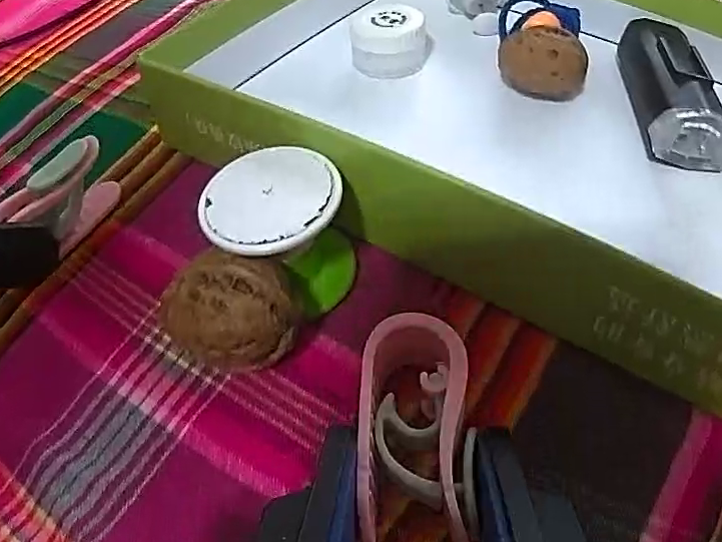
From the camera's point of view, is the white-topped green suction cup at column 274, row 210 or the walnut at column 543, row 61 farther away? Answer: the walnut
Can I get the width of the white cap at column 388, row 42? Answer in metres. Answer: 0.030 m
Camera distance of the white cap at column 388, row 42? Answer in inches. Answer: 8.0 in
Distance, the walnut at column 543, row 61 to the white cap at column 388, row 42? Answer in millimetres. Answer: 54 mm
